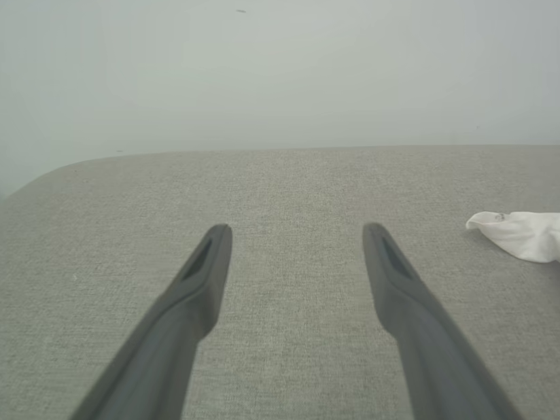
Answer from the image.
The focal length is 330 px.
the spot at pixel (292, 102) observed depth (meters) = 0.591
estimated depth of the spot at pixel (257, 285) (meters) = 0.242
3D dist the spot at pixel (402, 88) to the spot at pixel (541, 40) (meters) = 0.233
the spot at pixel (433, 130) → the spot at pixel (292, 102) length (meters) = 0.266
